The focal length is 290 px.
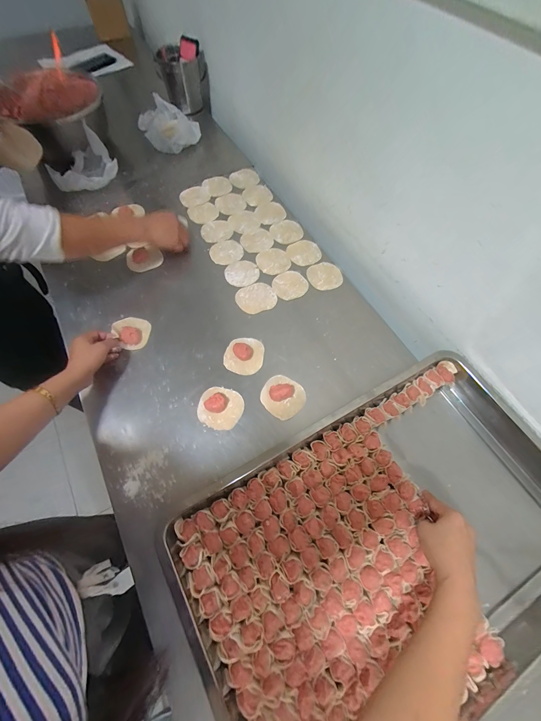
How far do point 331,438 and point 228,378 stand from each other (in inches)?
8.59

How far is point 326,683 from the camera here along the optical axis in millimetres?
355

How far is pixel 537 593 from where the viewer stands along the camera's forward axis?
16.46 inches

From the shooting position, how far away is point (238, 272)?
26.29 inches

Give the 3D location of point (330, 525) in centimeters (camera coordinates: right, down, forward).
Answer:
(8.9, 24.4, 42.9)

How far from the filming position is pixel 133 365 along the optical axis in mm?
571

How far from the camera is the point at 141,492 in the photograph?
471mm

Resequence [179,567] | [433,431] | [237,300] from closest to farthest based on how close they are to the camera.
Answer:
[179,567]
[433,431]
[237,300]

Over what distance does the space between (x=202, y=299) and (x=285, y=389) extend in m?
0.28

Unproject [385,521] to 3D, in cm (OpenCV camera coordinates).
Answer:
(17.1, 24.0, 43.4)

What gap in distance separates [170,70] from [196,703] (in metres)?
1.30

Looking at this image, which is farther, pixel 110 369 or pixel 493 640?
pixel 110 369

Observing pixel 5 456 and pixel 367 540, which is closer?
pixel 5 456

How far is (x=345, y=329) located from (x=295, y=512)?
35.8 cm

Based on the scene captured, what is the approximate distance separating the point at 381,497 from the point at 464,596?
14.9cm

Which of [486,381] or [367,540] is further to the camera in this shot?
[486,381]

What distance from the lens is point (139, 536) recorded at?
45.3 centimetres

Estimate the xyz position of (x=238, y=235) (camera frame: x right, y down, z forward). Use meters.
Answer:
(-0.079, -0.305, 0.714)

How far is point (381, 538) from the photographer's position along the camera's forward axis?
43.1cm

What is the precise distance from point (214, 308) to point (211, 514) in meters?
0.39

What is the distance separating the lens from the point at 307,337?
23.25 inches

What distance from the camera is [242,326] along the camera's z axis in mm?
604

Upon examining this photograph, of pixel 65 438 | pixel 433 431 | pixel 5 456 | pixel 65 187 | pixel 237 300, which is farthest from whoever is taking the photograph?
pixel 65 438
